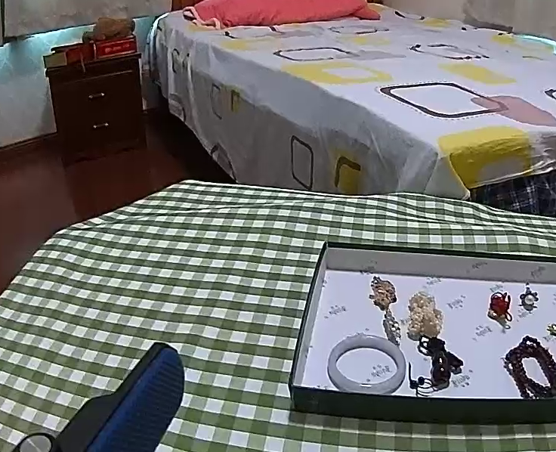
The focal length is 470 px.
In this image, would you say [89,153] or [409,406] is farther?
[89,153]

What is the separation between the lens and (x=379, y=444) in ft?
1.08

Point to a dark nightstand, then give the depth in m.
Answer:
(96,104), 2.017 m

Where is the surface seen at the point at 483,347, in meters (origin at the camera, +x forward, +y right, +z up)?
(0.402, 0.192, -0.118)

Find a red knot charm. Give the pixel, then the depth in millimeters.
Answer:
[498, 304], 436 millimeters

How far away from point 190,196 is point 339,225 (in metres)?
0.27

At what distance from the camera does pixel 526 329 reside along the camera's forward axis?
414mm

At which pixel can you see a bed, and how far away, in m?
(415, 85), 0.963 m

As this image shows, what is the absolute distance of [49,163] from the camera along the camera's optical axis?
2131mm

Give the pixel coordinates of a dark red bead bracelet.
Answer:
[530, 373]

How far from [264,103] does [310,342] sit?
83.5 centimetres

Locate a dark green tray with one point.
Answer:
(453,408)

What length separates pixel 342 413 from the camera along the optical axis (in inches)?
13.84

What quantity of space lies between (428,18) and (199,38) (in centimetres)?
137.1

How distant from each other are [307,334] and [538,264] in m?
0.28

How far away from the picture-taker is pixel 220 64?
1434 mm

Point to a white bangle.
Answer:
(366, 365)

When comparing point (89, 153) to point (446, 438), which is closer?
point (446, 438)

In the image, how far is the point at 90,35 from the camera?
197.7 cm

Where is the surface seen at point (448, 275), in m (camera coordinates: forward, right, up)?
(0.496, 0.190, -0.057)

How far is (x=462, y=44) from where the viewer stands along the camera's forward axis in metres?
1.59

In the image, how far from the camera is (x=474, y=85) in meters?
1.00

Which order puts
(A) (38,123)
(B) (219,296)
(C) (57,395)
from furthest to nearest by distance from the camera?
1. (A) (38,123)
2. (B) (219,296)
3. (C) (57,395)
